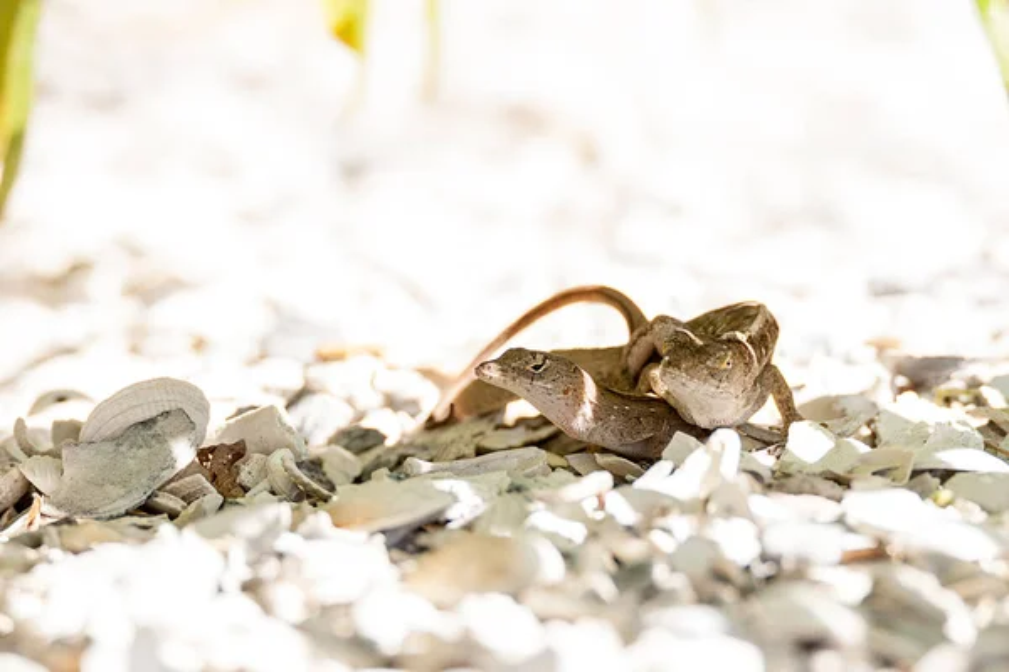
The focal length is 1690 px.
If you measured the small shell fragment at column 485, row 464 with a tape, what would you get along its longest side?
1 inch.
